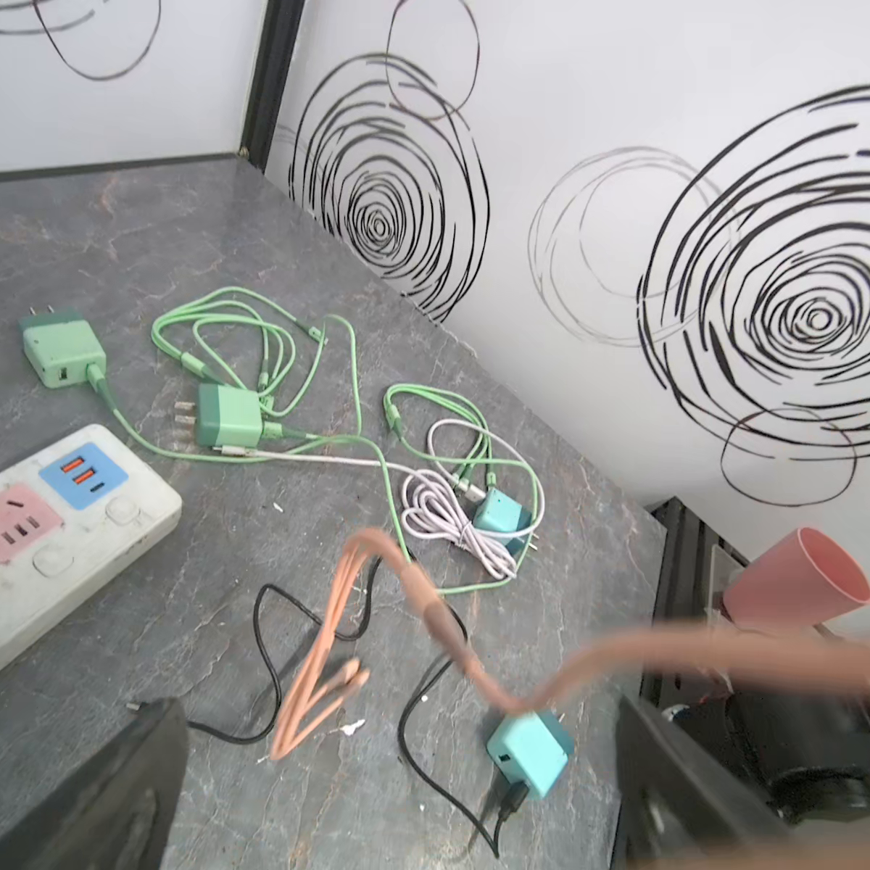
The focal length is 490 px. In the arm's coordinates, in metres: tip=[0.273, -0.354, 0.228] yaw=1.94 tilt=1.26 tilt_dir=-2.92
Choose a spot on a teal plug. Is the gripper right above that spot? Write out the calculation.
Teal plug: at (529, 744)
Going straight down, the gripper lands at: (214, 847)
Gap right in the image ≈ 0.182 m
Gap up in the image ≈ 0.054 m
Image right, in the arm's axes = (cos(yaw), sin(yaw)) = (cos(1.94), sin(1.94)) = (-0.361, 0.933)
Image up, in the arm's axes = (-sin(yaw), cos(yaw)) = (-0.933, -0.361)
Move = gap right · image right + gap up · image up = 0.182 · (-0.361, 0.933) + 0.054 · (-0.933, -0.361) = (-0.116, 0.150) m
Goal = tip + move = (0.273, -0.354) + (-0.116, 0.150) = (0.157, -0.204) m
Length of the move = √((-0.116)² + 0.150²) = 0.190 m
Lined up (within 0.02 m)? 0.190 ≥ 0.02, so no
